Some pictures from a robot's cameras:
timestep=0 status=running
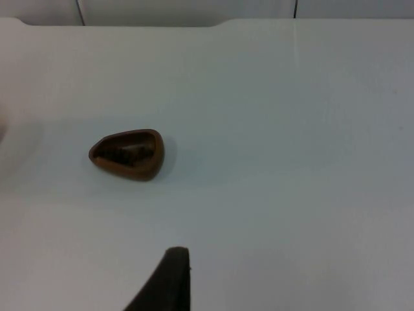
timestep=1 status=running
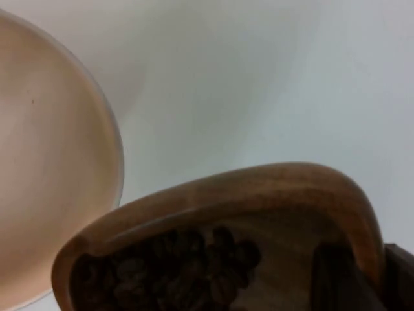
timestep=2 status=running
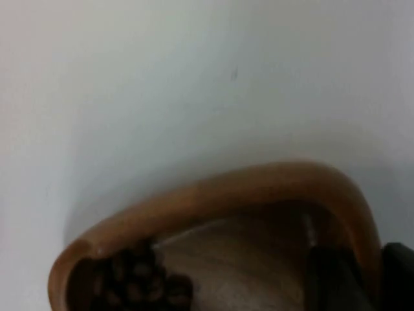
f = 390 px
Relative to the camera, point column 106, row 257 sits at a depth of 0.113 meters.
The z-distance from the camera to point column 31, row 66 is 0.123 meters.
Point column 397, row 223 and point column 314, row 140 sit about 0.038 meters from each other.
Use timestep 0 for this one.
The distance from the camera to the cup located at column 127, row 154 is 0.508 meters.
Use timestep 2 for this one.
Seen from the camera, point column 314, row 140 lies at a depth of 0.124 meters.
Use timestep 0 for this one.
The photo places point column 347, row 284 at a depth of 0.392 meters.
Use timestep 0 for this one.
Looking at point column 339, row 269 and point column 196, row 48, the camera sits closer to point column 339, row 269.
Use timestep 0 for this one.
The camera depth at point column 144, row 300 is 0.087 meters.
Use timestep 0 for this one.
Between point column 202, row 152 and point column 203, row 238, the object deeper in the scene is point column 202, row 152.
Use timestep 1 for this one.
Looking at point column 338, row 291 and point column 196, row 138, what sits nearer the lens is point column 338, row 291.
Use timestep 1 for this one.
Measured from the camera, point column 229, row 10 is 0.359 meters away.
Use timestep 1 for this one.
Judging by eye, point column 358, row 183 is 0.390 meters from the camera.
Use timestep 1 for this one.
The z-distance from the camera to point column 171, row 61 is 0.344 meters.
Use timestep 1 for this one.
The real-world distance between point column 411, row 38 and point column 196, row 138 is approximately 0.253 meters.
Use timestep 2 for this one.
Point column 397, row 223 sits 0.127 meters from the camera.
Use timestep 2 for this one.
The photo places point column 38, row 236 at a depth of 0.130 meters.
